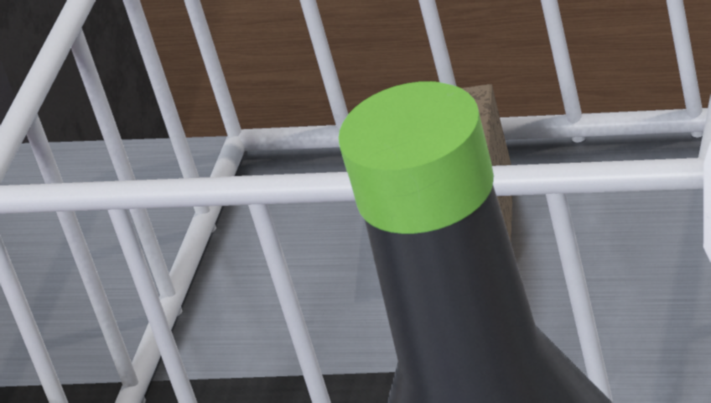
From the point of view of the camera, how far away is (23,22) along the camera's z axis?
225.2cm

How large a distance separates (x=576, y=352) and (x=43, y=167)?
204 millimetres

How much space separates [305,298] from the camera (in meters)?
0.97

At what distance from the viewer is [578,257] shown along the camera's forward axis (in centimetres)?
78.2

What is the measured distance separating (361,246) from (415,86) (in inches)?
17.98

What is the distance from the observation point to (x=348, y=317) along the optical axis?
3.141 feet

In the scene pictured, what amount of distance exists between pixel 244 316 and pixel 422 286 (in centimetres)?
44.3

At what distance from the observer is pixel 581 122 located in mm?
1004

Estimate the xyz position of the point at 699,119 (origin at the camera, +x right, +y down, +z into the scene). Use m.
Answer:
(0.136, -0.032, 0.989)

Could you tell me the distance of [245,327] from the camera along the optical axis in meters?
0.97

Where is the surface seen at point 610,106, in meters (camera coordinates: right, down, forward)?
(0.251, -0.094, 2.470)

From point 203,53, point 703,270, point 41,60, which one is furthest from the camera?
point 203,53

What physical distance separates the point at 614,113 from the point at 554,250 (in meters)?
0.07

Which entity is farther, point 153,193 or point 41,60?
point 41,60

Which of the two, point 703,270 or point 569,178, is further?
point 703,270

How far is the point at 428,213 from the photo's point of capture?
1.707 ft

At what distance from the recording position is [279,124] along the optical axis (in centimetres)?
257.5

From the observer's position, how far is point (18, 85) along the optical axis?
7.343 feet

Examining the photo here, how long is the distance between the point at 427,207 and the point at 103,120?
419mm

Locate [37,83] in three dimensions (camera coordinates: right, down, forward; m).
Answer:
(-0.110, -0.041, 0.866)

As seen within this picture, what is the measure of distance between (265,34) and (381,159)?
7.234 ft

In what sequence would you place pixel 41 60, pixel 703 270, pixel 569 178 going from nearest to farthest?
pixel 569 178
pixel 41 60
pixel 703 270
